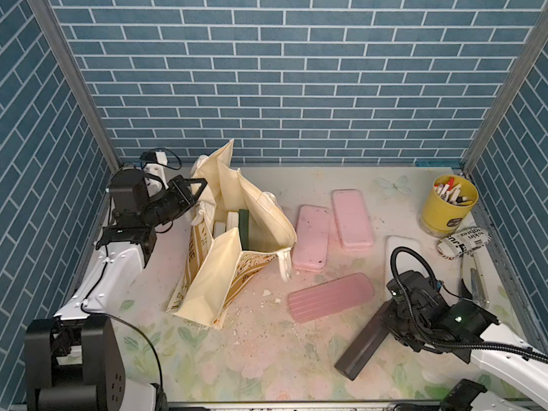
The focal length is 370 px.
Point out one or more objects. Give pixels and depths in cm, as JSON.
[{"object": "yellow pen cup", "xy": [450, 198], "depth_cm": 101.5}]
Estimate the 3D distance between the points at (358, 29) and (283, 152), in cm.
45.1
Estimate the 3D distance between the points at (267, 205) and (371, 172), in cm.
55.4
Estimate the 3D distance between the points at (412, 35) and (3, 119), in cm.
95.0
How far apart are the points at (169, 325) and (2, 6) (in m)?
0.776
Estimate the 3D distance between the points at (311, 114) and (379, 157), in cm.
30.6
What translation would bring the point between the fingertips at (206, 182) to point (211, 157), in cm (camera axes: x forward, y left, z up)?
0.1, -1.1, 5.8
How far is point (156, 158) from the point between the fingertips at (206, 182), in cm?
12.2
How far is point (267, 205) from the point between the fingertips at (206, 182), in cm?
15.2
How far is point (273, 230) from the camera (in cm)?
83.2
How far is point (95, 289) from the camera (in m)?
0.499
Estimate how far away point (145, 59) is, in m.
0.978
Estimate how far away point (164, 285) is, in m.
0.961
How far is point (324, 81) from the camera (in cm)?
103.0
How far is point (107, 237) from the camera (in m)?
0.625
